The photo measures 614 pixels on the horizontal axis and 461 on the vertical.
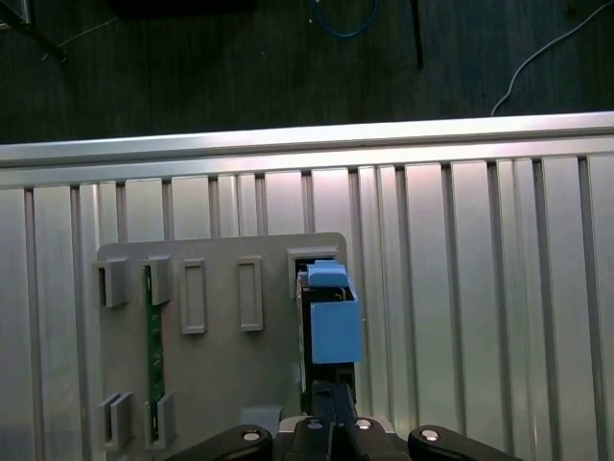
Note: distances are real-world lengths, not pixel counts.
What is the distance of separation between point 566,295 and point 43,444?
0.459 meters

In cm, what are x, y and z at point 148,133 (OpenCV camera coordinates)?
(-46.7, -29.9, 111.0)

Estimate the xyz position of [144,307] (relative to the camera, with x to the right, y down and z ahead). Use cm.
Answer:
(-12.2, 5.5, 28.3)

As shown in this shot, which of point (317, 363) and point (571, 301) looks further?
point (571, 301)

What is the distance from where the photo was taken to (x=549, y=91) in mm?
1131

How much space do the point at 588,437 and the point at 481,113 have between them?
1005 millimetres

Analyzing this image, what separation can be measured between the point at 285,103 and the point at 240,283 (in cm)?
91.9

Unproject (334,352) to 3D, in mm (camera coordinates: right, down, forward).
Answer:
(11, 46, 147)

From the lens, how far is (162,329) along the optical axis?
310 mm

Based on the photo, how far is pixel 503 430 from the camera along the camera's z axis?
1.042ft

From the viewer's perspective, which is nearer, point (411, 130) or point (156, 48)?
point (411, 130)

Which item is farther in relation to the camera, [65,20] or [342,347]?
[65,20]

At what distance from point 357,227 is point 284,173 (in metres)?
0.077

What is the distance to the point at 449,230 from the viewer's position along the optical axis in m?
0.324

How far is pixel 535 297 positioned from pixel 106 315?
0.359 meters

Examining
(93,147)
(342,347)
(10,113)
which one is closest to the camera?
(342,347)

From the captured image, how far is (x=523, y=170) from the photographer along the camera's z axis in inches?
12.71

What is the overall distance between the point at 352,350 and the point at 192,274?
0.191 meters

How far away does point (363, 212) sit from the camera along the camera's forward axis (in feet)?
1.053

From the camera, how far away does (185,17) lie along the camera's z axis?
3.707 feet

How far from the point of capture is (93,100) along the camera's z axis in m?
1.119

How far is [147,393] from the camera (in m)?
0.285

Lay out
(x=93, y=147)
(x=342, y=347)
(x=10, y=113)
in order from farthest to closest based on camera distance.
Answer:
(x=10, y=113)
(x=93, y=147)
(x=342, y=347)
